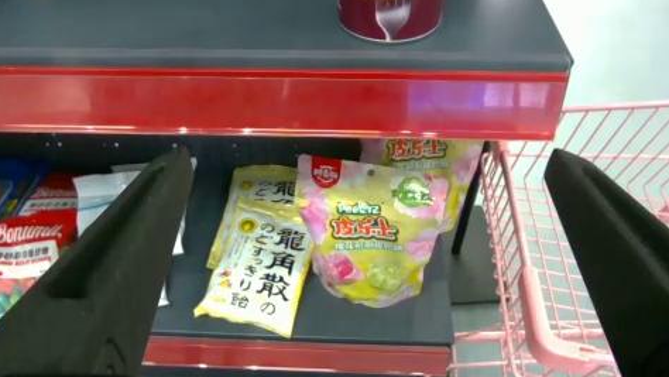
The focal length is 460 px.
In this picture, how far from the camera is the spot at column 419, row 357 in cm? 59.6 centimeters
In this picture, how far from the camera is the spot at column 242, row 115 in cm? 27.9 centimeters
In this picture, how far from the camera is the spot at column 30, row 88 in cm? 27.8 centimeters
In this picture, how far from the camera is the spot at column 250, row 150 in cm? 74.1 centimeters
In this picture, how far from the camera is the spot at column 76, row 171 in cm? 77.6 centimeters
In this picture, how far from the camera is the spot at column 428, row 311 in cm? 61.9 centimeters
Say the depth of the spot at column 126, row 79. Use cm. 27.3 centimeters
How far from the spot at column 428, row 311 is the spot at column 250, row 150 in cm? 36.4 centimeters
